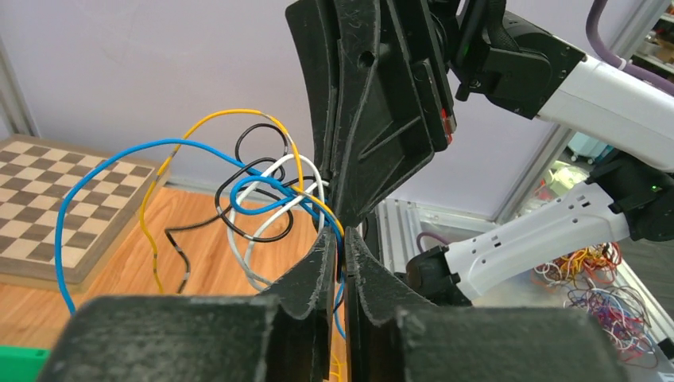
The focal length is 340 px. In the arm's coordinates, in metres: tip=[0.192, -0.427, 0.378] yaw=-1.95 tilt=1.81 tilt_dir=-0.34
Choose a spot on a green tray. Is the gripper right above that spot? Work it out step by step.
Green tray: at (21, 360)
Spot straight below the gripper: (339, 234)
Offset right in the picture ≈ -0.268 m
Offset up in the picture ≈ 0.060 m, after correcting for the viewing angle (in raw pixels, the point is below the landing spot)
Picture right, in the arm's axes = (cos(yaw), sin(yaw)) = (cos(-1.95), sin(-1.95)) = (-0.370, -0.929)
Picture up, in the arm's axes = (-sin(yaw), cos(yaw)) = (0.929, -0.370)
Move = offset right × picture right + offset up × picture up = -0.268 × (-0.370, -0.929) + 0.060 × (0.929, -0.370) = (0.155, 0.227) m
New position = tip + move = (0.192, -0.427) + (0.155, 0.227) = (0.347, -0.200) m
Distance to move = √(0.155² + 0.227²) = 0.275 m
Lined up (within 0.02 m)? 0.275 ≥ 0.02, so no
